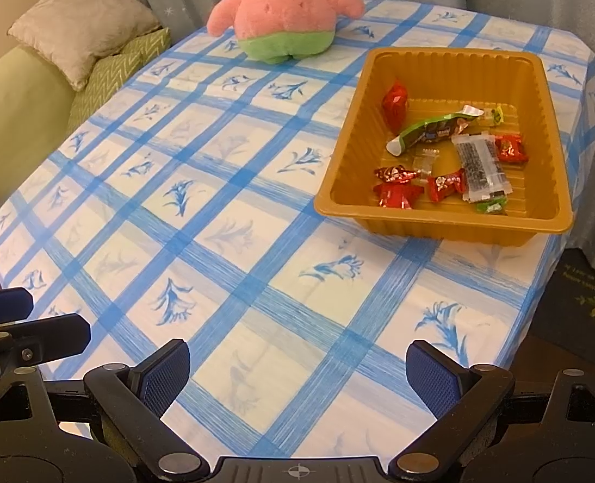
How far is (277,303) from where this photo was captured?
37.1 cm

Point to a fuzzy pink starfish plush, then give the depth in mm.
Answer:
(286, 1), 537 mm

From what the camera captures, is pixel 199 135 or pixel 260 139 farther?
pixel 199 135

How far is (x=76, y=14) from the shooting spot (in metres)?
1.149

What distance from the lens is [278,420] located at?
0.302 meters

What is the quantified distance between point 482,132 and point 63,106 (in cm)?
145.3

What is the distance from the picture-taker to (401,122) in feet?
1.484

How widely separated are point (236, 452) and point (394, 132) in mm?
380

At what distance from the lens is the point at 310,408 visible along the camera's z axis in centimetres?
30.2

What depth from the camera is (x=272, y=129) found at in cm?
53.5

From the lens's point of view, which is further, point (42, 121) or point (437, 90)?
point (42, 121)

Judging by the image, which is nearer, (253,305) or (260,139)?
(253,305)

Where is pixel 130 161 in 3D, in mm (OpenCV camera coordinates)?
(-259, -125, 588)

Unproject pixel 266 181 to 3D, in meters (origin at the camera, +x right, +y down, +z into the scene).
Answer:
(-0.036, -0.070, 0.475)

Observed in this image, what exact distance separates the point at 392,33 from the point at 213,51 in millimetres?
356

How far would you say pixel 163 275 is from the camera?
42.8 centimetres

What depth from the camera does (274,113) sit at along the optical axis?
0.556 m

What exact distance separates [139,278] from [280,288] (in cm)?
17.0
